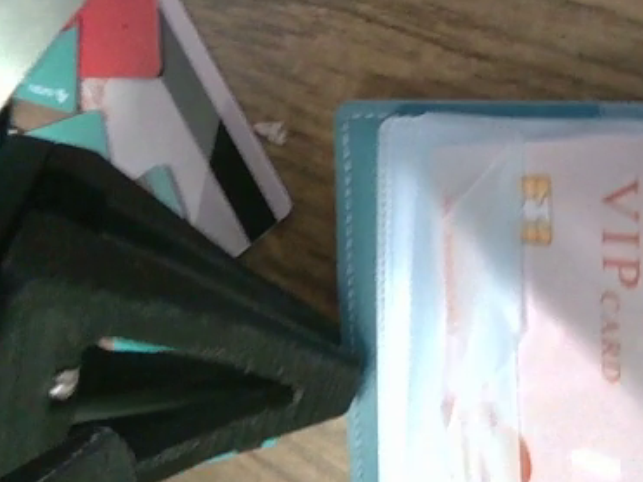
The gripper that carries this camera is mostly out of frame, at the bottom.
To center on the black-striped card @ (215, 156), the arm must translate left.
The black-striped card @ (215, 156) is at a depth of 7in.
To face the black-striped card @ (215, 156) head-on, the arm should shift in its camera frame up.
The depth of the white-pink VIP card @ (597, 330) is 4in.
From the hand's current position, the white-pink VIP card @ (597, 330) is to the right.
